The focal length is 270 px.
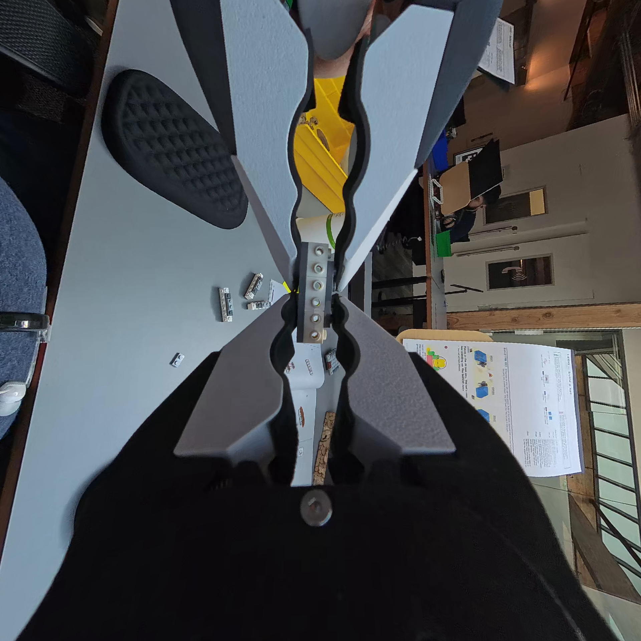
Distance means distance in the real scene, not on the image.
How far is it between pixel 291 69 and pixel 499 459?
0.400 feet

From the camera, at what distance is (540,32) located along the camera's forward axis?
14.407 ft

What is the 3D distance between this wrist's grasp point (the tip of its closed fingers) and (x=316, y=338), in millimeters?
32

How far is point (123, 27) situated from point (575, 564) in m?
5.371

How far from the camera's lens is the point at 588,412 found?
3577 mm

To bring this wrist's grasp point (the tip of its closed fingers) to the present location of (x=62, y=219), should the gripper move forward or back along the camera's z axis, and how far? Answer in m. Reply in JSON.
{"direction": "forward", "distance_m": 0.101}

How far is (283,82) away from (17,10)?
0.380 meters

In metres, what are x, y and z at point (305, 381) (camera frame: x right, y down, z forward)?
(-0.030, 0.120, 0.528)

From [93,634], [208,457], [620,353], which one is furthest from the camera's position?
[620,353]

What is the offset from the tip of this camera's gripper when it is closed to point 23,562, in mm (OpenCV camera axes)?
(-233, 205, 60)

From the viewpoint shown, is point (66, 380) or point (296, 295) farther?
point (66, 380)

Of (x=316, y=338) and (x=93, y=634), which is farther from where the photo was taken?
(x=316, y=338)

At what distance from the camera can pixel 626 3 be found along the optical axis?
12.101 ft

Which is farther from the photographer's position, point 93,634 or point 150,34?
point 150,34

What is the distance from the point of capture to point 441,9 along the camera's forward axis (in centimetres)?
7.8

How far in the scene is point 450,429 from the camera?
68mm

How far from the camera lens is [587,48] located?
4.248 meters

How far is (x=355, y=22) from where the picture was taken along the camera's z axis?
9.5cm

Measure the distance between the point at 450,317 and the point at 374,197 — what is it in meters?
2.974

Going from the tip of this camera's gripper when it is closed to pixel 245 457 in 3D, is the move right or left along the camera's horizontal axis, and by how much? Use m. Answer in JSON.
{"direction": "left", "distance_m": 0.016}

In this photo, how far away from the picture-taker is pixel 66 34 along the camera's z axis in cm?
28.1

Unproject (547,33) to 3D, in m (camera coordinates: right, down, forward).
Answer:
(3.693, -4.671, 4.378)

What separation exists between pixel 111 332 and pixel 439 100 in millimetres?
321

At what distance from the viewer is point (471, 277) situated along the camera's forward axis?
4495 mm

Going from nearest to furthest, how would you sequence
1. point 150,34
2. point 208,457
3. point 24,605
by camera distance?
point 208,457, point 24,605, point 150,34

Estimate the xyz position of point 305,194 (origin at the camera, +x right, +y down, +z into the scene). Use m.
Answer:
(-0.032, -0.277, 0.589)

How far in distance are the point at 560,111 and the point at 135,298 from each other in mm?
6844
